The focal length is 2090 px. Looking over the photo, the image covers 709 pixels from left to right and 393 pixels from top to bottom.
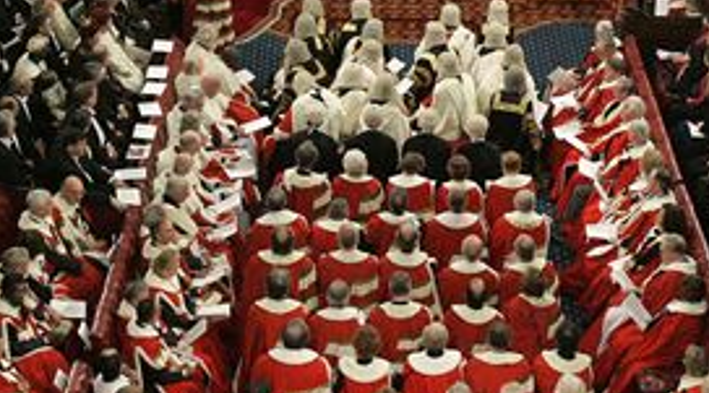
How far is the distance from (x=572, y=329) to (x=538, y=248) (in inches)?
31.5

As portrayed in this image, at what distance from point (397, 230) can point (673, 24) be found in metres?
5.64

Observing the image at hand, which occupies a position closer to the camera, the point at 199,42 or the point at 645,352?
the point at 645,352

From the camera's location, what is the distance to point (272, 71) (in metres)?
23.8

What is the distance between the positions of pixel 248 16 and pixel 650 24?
541cm

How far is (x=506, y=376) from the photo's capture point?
15.6m

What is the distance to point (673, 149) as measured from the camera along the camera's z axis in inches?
761

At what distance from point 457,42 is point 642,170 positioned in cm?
319

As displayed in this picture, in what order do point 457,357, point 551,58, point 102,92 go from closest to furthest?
point 457,357 → point 102,92 → point 551,58

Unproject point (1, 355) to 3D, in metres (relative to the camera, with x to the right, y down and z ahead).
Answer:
(-2.55, 1.15, 15.36)

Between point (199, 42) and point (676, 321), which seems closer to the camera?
point (676, 321)

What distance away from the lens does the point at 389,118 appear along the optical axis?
1948 cm

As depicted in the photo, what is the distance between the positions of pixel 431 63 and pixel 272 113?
5.59ft

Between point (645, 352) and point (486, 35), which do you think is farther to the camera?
point (486, 35)

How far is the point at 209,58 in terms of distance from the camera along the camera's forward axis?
817 inches

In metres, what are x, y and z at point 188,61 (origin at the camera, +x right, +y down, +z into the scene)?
(-1.63, -1.34, 20.67)

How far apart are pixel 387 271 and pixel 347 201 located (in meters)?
1.15

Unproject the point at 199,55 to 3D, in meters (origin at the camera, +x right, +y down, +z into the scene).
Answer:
(-1.53, -1.39, 20.71)

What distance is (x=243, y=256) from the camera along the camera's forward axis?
1825cm

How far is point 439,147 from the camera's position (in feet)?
62.3

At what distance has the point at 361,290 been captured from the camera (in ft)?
56.3

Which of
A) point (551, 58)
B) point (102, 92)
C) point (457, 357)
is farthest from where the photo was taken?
point (551, 58)

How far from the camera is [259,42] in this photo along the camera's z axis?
80.6 ft
